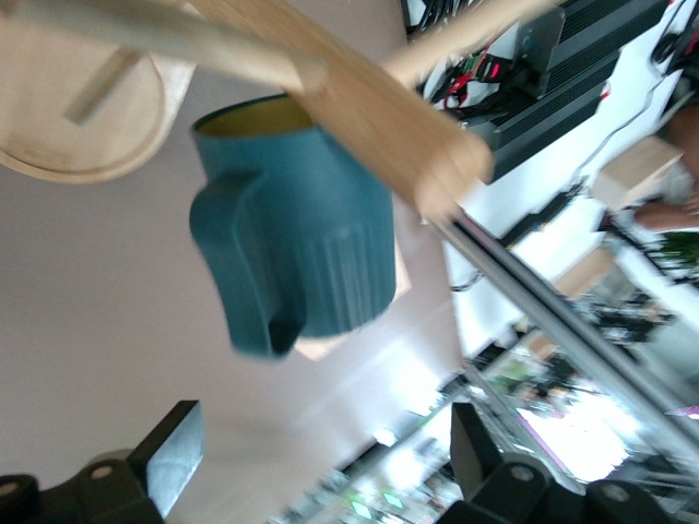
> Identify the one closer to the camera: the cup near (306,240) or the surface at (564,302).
The cup near (306,240) is nearer the lens.
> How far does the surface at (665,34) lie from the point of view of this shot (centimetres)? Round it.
Looks like 79 centimetres.
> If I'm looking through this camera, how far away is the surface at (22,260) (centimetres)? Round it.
Somewhere near 36 centimetres.
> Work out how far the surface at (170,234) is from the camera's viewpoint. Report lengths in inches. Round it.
That's 17 inches.
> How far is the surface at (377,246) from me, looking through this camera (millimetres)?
Estimated at 160 millimetres.
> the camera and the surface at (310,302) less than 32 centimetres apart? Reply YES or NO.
YES
